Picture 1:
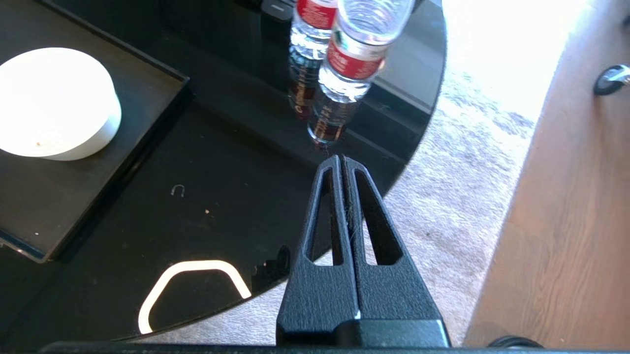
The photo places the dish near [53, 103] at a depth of 0.339 m.
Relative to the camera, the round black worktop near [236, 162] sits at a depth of 0.374 m.
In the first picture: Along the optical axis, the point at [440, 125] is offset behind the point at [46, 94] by 0.589 m.
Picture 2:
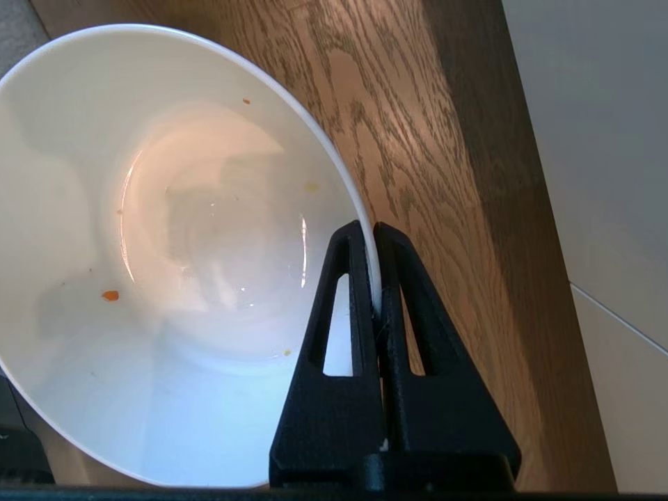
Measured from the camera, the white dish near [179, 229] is 0.183 m away.
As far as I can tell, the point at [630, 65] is 0.309 m from the camera.
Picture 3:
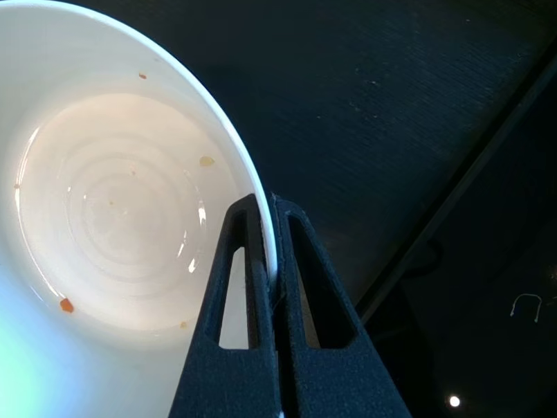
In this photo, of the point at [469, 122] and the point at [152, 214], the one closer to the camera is the point at [152, 214].
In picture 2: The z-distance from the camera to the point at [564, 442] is 0.752 m.
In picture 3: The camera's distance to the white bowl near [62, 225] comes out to 0.161 m.
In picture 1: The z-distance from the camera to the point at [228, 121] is 0.389 m.
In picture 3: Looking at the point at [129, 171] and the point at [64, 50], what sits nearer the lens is the point at [64, 50].
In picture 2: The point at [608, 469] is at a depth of 0.773 m.
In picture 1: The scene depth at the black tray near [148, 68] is 0.386 m.
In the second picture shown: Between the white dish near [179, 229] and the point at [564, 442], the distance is 0.798 m.
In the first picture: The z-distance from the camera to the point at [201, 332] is 0.705 m.
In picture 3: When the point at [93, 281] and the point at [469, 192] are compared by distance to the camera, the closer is the point at [93, 281].
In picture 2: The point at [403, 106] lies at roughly 0.574 m from the camera.
